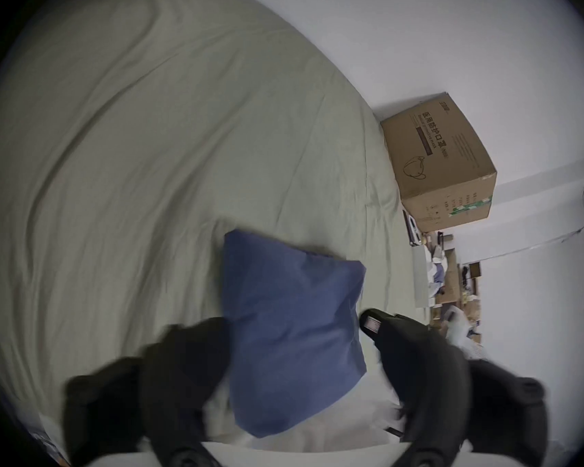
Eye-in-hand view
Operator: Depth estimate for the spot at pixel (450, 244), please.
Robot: roughly 90.9in
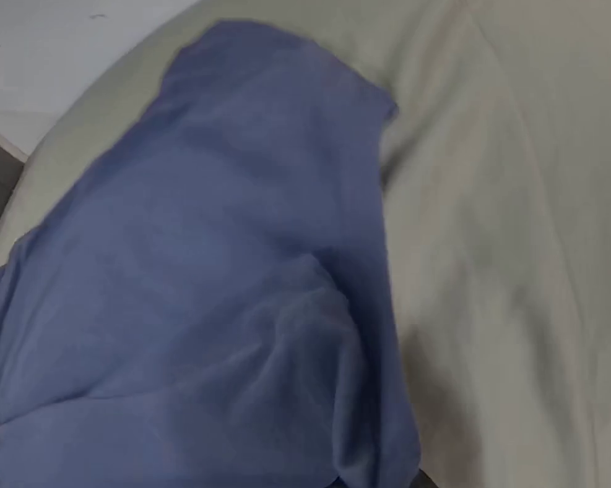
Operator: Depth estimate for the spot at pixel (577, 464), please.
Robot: roughly 2.9in
